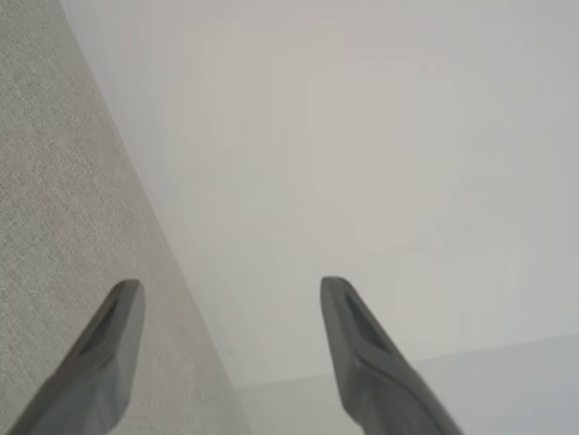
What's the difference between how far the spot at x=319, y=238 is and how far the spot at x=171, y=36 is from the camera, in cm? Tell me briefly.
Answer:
About 16.6 centimeters further away.
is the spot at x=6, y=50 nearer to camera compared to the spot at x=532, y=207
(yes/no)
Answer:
yes
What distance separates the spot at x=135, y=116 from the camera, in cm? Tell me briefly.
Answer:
Around 56.7 centimeters.
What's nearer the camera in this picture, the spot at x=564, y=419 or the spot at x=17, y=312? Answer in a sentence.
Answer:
The spot at x=17, y=312 is closer to the camera.
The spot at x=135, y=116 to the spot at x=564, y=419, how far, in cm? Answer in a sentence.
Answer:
The distance is about 103.5 centimeters.
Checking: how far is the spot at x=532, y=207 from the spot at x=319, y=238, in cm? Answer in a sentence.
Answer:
They're about 30.7 centimeters apart.
